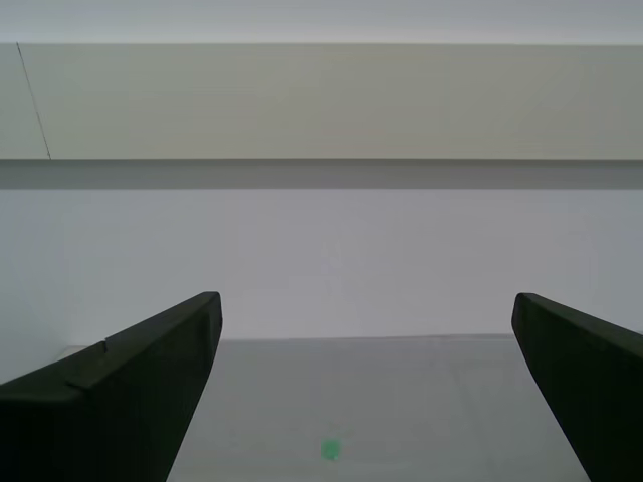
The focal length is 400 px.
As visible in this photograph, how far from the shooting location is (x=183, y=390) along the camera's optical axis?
0.273ft

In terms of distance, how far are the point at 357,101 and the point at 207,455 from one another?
0.41m

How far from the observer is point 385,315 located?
60.0 centimetres

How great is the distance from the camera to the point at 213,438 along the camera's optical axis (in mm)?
447

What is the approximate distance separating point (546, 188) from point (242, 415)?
0.49m

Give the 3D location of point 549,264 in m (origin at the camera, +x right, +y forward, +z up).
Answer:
(0.320, 0.572, -0.029)

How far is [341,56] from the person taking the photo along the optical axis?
39.9cm

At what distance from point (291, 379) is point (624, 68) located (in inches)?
20.78

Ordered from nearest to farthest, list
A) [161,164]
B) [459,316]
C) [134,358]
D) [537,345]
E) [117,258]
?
[134,358] < [537,345] < [161,164] < [117,258] < [459,316]

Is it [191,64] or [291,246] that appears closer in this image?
[191,64]

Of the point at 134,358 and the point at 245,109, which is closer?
the point at 134,358

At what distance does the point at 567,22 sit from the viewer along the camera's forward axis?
0.43 m

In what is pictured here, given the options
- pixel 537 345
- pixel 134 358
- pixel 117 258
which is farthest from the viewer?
pixel 117 258

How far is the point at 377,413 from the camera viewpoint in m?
0.48

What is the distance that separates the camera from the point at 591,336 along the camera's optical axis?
3.04 inches

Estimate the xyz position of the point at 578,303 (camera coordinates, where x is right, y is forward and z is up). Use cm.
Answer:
(38.2, 60.1, -9.1)

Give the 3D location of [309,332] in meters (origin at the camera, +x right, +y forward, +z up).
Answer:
(-0.030, 0.609, -0.136)

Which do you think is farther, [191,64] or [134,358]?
[191,64]

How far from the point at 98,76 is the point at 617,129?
21.96 inches

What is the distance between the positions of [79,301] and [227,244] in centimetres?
24.1

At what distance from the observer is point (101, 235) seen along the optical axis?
1.750 feet

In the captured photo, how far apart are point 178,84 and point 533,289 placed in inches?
21.62

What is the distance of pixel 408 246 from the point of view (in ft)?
1.82
